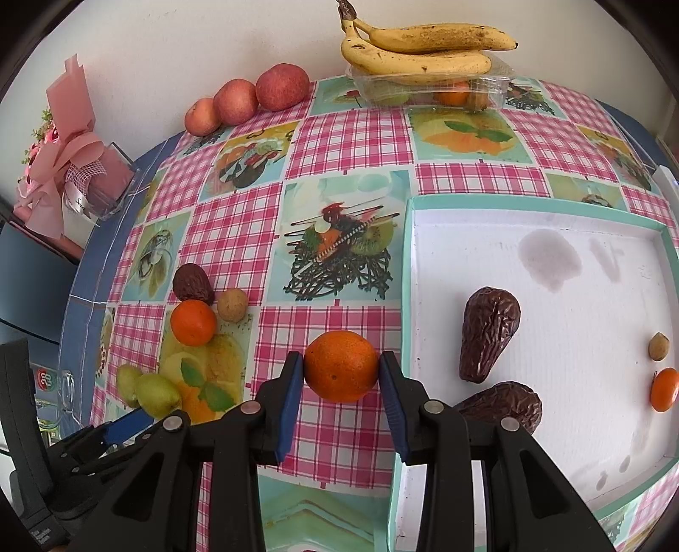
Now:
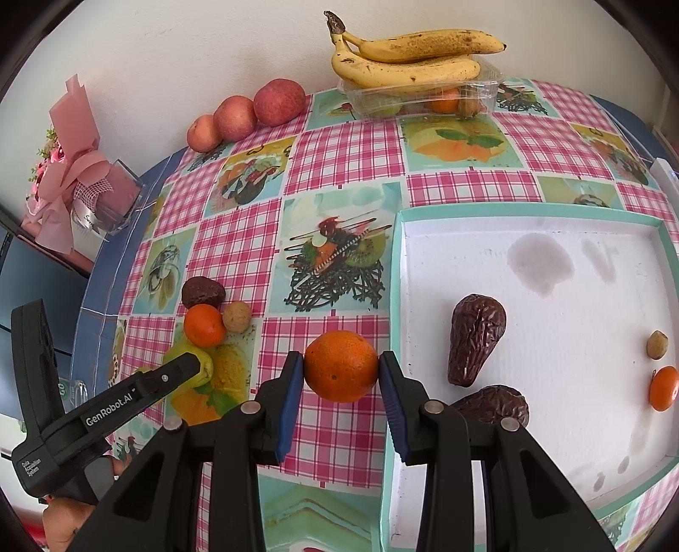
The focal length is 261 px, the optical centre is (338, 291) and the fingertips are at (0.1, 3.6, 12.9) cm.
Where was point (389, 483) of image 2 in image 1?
[397, 484]
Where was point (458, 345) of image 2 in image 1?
[472, 339]
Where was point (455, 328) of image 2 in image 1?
[469, 321]
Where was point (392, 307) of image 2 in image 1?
[404, 298]
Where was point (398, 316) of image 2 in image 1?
[409, 307]
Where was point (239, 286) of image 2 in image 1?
[235, 273]
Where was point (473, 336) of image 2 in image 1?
[488, 330]
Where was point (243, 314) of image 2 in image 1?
[240, 301]
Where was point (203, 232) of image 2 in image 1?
[198, 216]
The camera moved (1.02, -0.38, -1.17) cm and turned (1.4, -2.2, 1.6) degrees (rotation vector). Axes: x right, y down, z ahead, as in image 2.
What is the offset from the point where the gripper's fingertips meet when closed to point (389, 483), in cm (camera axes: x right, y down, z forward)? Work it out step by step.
Same point in image 1: (397, 484)
Lens distortion: too large to triangulate
Estimated depth ≈ 11.4 cm
Right of the camera ≈ 2.8 cm
Down from the camera ≈ 10.6 cm
From the fingertips = (right, down, depth) - fingertips = (2.8, 10.6, 11.4) - (0.1, 3.6, 12.9) = (2.7, 7.0, -1.5) cm
Between the fingers? no
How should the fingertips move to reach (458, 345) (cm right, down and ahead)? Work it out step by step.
Same point in image 1: (472, 339)
Lens distortion: too large to triangulate
Estimated depth ≈ 13.5 cm
Right of the camera ≈ 6.8 cm
Down from the camera ≈ 3.0 cm
From the fingertips = (right, down, depth) - fingertips = (6.8, 3.0, 13.5) - (0.1, 3.6, 12.9) = (6.7, -0.6, 0.6) cm
Between the fingers? no
